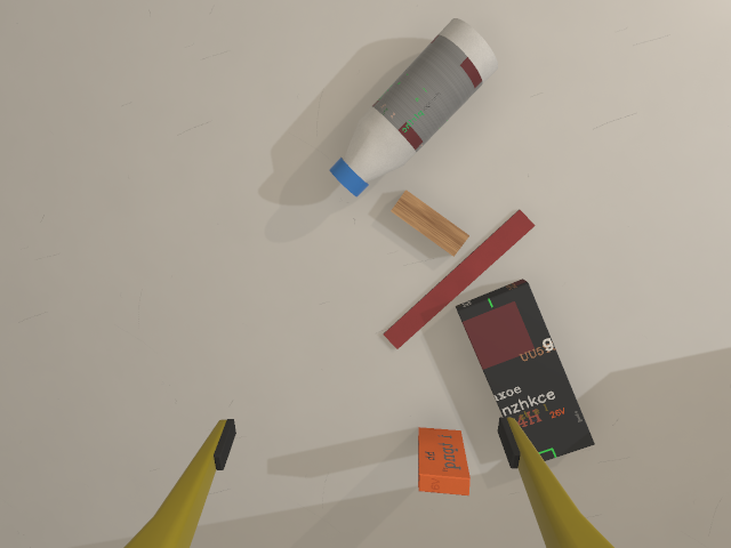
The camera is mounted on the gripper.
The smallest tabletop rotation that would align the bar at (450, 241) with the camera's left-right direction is 35 degrees.
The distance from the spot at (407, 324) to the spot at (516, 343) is 8.9cm.
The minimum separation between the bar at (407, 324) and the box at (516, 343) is 0.6cm.
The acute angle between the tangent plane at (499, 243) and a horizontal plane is 0 degrees.
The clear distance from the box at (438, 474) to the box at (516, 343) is 3.8cm.
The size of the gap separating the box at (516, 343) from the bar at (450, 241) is 4.0cm.
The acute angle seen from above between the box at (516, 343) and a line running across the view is 66 degrees.
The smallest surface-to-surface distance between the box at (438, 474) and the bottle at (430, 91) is 20.6cm.
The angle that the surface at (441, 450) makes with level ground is 90 degrees.
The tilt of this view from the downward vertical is 11 degrees.
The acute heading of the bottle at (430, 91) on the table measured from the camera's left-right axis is 45 degrees.
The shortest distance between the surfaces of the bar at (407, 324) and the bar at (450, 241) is 0.9cm.
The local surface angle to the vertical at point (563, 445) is 90 degrees.
